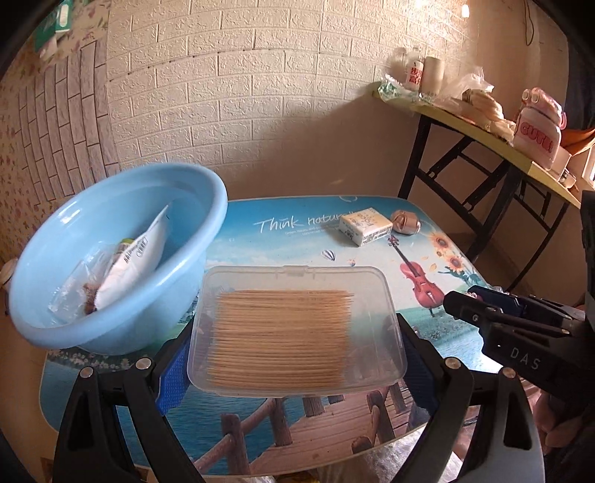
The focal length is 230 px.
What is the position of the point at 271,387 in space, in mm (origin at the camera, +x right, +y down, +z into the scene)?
(-11, 56, 82)

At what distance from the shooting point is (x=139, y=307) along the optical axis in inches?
3.77

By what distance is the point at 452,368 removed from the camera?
0.205ft

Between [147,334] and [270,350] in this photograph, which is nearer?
[270,350]

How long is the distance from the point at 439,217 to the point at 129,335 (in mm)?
1330

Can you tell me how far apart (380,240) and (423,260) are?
6.8 centimetres

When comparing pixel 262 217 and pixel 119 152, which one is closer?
pixel 262 217

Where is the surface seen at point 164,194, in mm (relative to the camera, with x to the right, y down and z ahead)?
(-165, -72, 245)

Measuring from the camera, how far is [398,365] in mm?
83

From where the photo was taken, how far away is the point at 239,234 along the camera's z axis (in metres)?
0.293

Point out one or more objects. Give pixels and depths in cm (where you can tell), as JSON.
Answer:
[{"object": "crinkled clear wrapper", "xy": [74, 294]}, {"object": "table", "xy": [298, 230], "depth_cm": 30.7}, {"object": "clear plastic toothpick box", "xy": [298, 329]}, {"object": "light blue basin", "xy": [123, 256], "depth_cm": 13.7}]

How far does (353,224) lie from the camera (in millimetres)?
291

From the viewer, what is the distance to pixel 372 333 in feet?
0.320

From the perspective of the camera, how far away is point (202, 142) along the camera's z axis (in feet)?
2.082

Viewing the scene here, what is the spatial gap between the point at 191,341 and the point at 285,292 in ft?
0.168

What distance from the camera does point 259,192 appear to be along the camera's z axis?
31.79 inches

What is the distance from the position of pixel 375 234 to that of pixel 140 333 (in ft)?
0.932

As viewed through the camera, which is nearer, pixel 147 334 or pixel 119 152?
pixel 147 334
